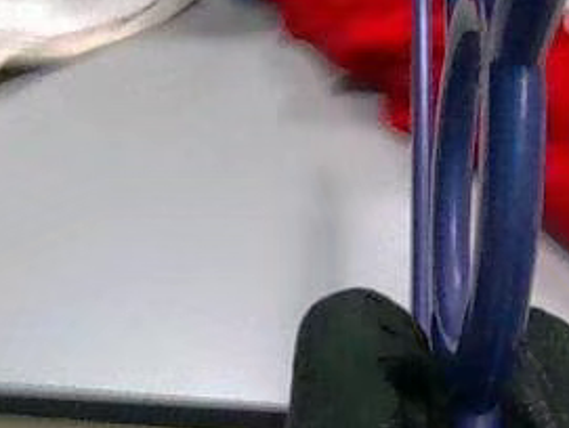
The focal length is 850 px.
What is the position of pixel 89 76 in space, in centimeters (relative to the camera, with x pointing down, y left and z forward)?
(-8.2, 11.7, 52.9)

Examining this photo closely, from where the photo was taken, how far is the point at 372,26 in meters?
0.448

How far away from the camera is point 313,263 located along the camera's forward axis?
357mm

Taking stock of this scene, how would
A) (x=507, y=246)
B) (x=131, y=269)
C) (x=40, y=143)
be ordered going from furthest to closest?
(x=40, y=143) → (x=131, y=269) → (x=507, y=246)

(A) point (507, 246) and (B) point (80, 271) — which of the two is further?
(B) point (80, 271)

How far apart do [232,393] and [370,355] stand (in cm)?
23.5

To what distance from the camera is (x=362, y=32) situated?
446 millimetres

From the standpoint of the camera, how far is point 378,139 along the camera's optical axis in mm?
433

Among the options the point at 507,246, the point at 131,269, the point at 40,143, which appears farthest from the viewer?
the point at 40,143

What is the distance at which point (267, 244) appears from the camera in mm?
371

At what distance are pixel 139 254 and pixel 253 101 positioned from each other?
142 millimetres

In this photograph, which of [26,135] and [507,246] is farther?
[26,135]

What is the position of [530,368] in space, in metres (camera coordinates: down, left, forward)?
(0.013, -0.021, 0.071)

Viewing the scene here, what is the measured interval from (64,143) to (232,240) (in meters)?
0.135

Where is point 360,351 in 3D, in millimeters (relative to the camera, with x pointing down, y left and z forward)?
(12, -7, 73)

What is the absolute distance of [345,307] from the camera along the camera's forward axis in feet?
0.269

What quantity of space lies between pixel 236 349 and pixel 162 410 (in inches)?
1.44

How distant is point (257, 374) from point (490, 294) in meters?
0.251

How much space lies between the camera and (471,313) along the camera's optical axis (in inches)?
2.59

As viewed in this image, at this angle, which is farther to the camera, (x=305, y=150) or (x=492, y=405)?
(x=305, y=150)

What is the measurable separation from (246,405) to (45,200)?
0.175m

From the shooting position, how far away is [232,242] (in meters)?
0.375

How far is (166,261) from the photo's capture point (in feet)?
1.209
